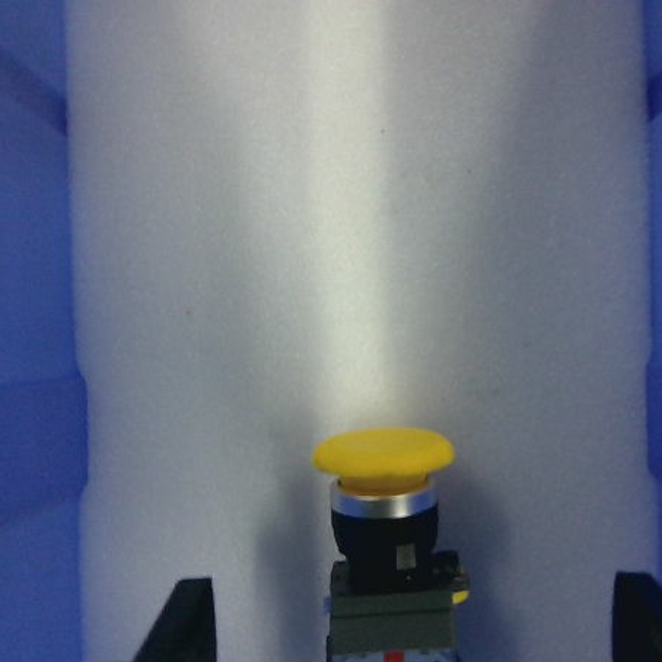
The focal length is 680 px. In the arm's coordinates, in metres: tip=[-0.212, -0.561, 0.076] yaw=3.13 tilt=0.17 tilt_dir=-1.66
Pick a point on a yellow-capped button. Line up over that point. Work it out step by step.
Yellow-capped button: pixel (387, 548)
Spot straight below the gripper: (405, 577)
Gap right in the image ≈ -0.004 m
Gap up in the image ≈ 0.007 m
Image right, in the arm's axes = (cos(yaw), sin(yaw)) = (cos(3.13), sin(3.13)) = (-1.000, 0.012)
Image up, in the arm's axes = (-sin(yaw), cos(yaw)) = (-0.012, -1.000)
Move = gap right * image right + gap up * image up = -0.004 * (-1.000, 0.012) + 0.007 * (-0.012, -1.000) = (0.004, -0.007) m
New position = tip + move = (-0.212, -0.561) + (0.004, -0.007) = (-0.208, -0.568) m
Distance to move = sqrt(0.004^2 + (-0.007)^2) = 0.008 m
Lined up before moving (within 0.02 m)? 0.008 < 0.02, so yes
